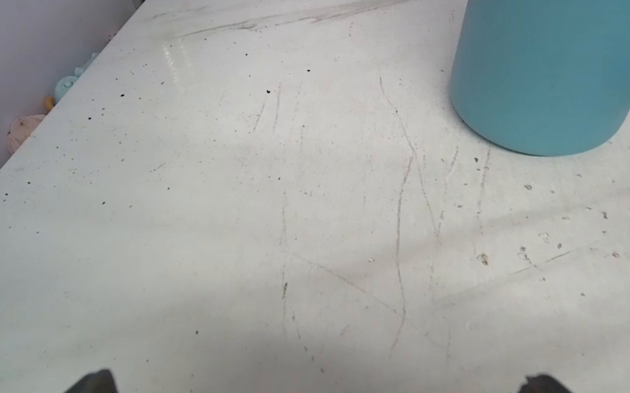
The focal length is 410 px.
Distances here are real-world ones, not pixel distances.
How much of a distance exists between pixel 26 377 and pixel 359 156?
190 mm

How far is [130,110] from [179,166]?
7.8cm

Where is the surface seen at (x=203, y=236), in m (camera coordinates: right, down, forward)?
(-0.059, 0.019, 0.226)

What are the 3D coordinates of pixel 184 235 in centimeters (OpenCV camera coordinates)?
(-7.0, 1.9, 22.8)

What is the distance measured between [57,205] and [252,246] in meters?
0.128

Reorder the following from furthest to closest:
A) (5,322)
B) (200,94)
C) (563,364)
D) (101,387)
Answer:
1. (200,94)
2. (5,322)
3. (563,364)
4. (101,387)

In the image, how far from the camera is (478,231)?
0.210 meters

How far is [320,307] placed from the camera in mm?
195

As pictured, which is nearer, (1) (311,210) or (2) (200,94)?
(1) (311,210)

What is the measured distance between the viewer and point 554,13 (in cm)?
18.0

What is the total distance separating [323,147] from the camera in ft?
0.846

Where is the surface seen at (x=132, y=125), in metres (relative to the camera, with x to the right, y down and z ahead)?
(-0.127, -0.048, 0.292)

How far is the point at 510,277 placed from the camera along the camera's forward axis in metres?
0.194

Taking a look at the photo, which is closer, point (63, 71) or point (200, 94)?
point (200, 94)

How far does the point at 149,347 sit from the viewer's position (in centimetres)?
19.3

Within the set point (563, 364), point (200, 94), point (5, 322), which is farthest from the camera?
point (200, 94)

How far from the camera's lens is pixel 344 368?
0.178m

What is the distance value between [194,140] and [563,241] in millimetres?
221

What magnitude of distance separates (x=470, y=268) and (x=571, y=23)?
0.115m

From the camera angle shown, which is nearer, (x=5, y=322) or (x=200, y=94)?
(x=5, y=322)

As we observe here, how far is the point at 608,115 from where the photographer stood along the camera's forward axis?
21.2 cm

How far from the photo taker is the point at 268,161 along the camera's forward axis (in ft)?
0.836

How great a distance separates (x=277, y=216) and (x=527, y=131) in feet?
0.475
